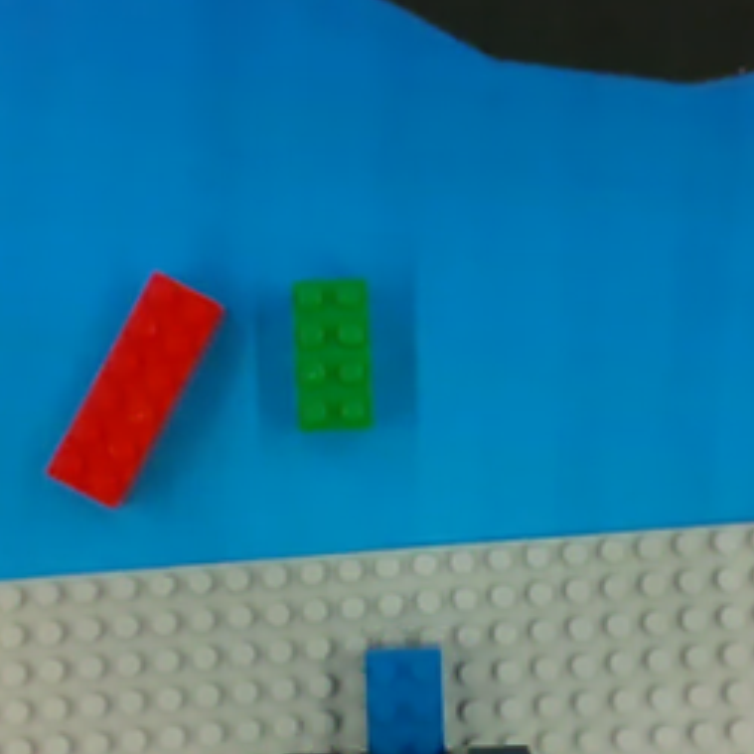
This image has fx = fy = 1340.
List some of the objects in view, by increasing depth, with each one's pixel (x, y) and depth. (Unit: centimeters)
1. red lego brick: [171, 326], 28.1 cm
2. green lego brick: [329, 317], 28.3 cm

